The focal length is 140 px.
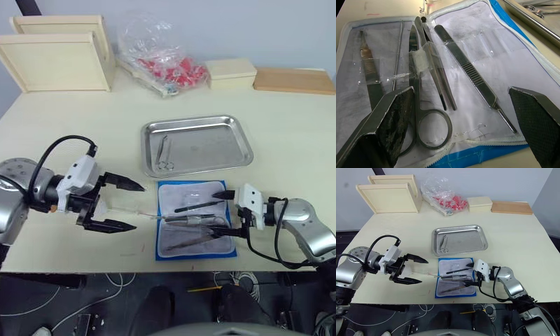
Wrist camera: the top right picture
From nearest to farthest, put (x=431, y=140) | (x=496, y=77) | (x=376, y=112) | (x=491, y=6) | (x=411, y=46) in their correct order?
(x=376, y=112), (x=431, y=140), (x=496, y=77), (x=411, y=46), (x=491, y=6)

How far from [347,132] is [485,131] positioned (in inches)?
3.42

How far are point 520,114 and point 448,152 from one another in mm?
49

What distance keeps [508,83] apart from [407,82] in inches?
3.04

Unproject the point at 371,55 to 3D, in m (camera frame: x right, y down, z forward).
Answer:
(-0.070, -0.024, 0.124)

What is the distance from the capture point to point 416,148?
0.265 feet

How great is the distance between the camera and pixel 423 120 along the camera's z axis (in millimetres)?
90

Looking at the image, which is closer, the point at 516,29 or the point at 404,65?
the point at 404,65

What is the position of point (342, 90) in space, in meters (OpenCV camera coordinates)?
(-0.080, 0.006, 0.103)

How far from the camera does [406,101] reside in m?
0.085

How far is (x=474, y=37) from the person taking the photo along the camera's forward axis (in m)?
0.135

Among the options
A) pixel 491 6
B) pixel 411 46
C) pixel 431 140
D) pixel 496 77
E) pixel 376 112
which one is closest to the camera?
pixel 376 112

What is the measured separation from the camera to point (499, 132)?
85 mm

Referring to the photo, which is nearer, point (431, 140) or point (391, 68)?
point (431, 140)

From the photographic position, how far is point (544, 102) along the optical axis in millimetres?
67

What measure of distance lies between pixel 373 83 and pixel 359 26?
86 mm

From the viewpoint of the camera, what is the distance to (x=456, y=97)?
3.88 inches

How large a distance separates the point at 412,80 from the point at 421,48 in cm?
3.4

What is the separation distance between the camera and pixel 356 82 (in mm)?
107

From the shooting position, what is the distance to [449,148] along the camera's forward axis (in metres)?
0.081

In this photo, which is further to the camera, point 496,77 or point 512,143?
point 496,77

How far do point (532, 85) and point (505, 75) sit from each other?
0.068 feet

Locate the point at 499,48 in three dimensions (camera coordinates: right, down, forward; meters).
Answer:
(0.047, -0.030, 0.124)
